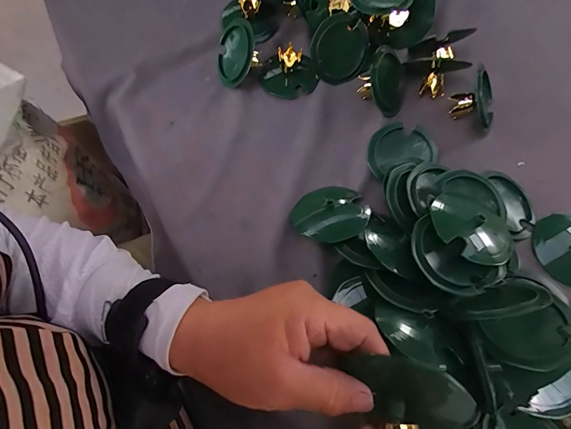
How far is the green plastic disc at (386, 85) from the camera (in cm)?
39.0
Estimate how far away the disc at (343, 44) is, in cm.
40.7
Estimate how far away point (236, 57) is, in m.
0.40
